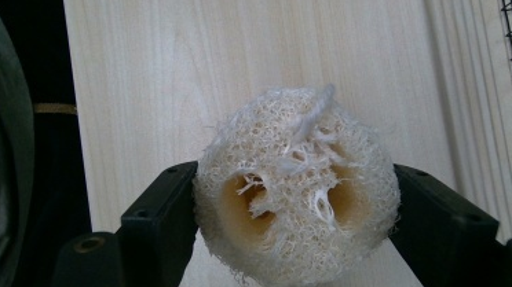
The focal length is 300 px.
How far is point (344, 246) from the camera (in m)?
0.079
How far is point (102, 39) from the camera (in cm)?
18.3
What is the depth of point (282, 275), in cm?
7.9
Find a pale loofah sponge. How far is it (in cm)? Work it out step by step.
Position in the image: (296, 186)
Edges: (221, 259), (364, 125)
Size in the image = √((364 - 221)² + (259 - 125)²) = 196 px
Real size ≈ 5.4 cm
Distance from the camera = focal length × real size / size in the image = 300 × 5.4 / 196 = 8.3 cm
